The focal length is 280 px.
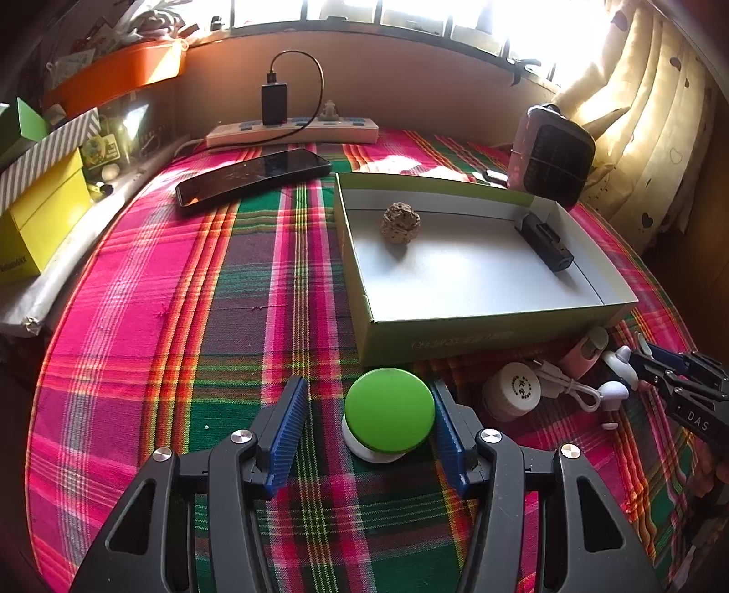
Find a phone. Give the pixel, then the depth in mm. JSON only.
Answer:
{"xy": [253, 178], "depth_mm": 234}

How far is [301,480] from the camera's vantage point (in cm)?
10.0

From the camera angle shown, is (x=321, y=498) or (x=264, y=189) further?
(x=264, y=189)

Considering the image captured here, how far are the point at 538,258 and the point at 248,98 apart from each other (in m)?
0.552

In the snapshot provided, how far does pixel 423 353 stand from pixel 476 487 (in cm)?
7.9

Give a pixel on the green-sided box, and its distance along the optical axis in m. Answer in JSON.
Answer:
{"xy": [460, 340], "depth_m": 0.130}

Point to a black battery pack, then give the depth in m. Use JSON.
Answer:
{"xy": [544, 241], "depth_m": 0.213}

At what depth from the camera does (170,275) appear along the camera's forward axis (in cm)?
16.2

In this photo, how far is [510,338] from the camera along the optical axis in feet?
0.452

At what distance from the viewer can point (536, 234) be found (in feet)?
0.723

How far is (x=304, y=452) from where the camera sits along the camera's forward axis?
10.8 centimetres

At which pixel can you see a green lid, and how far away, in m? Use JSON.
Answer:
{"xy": [389, 410], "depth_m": 0.095}

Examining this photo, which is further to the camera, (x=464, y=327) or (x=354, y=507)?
(x=464, y=327)

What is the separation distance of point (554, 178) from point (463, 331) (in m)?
0.301

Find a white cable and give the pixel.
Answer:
(569, 388)

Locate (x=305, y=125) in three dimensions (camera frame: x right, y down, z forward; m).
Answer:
(-0.083, -0.258, 0.325)

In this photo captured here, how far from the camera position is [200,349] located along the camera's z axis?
0.434 feet

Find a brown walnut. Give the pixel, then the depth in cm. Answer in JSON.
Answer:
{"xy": [400, 224], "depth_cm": 18.3}

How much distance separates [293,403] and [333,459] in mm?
33

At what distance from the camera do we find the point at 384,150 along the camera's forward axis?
0.347 m

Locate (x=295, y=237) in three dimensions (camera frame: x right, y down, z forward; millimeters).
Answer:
(-51, -53, 199)

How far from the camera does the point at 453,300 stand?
0.565 feet

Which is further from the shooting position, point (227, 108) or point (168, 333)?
point (227, 108)
